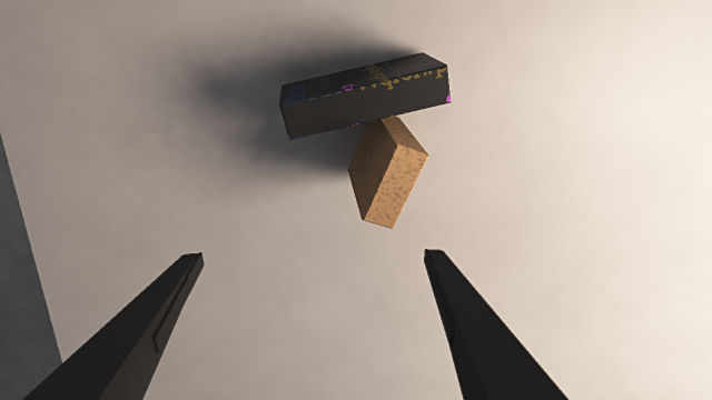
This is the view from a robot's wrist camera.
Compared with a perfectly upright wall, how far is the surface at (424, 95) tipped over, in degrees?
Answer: 90
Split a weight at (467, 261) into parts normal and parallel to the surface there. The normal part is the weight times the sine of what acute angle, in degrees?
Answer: 90
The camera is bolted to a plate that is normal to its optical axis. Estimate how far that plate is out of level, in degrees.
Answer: 27
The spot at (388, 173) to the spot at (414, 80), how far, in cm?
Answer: 5
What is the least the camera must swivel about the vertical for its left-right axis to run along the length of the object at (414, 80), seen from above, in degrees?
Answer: 12
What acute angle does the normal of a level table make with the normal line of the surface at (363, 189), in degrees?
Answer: 90
